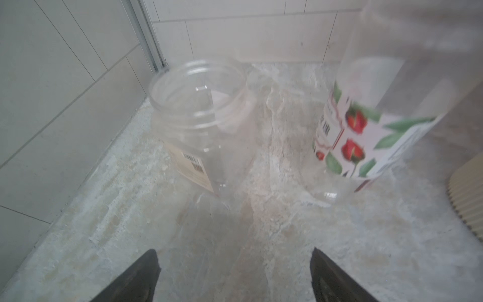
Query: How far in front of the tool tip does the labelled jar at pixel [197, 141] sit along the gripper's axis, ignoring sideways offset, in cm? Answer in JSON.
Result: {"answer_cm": 6.4}
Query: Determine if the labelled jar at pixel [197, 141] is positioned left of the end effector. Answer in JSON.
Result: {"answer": true}
